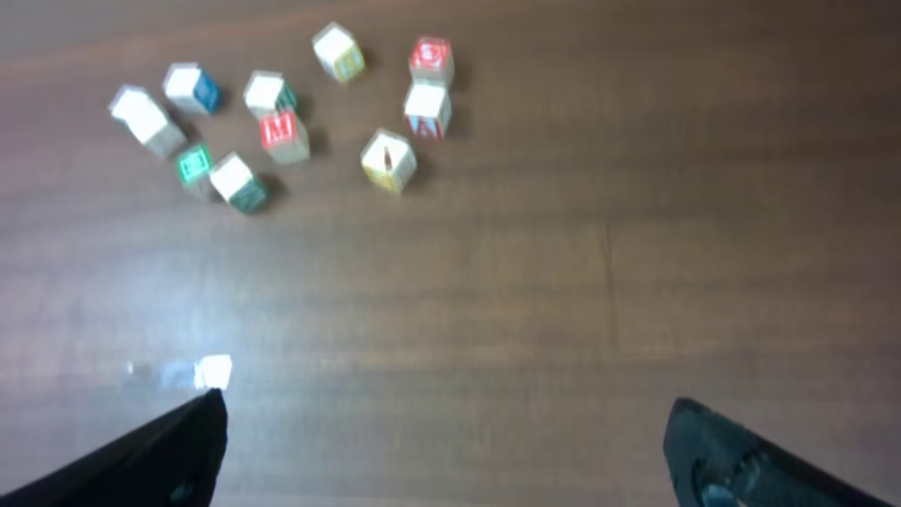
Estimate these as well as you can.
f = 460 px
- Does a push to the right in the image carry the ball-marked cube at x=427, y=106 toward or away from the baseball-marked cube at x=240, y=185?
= away from
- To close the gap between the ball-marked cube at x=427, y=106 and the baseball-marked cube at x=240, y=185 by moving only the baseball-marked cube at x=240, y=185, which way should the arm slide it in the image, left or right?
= right
